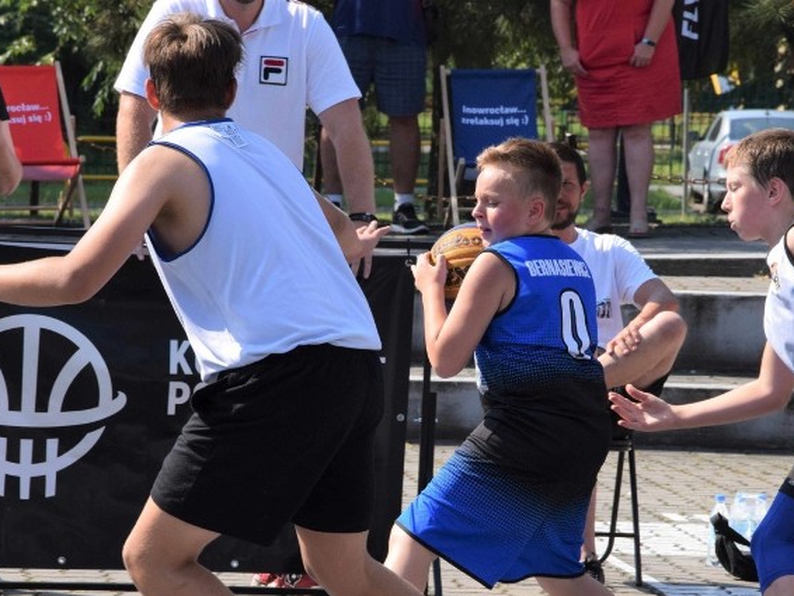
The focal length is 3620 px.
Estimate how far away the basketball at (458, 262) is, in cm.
1168.0
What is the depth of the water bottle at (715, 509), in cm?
1577.3
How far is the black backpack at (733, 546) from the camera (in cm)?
1432.8
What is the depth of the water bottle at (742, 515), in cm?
1618.7
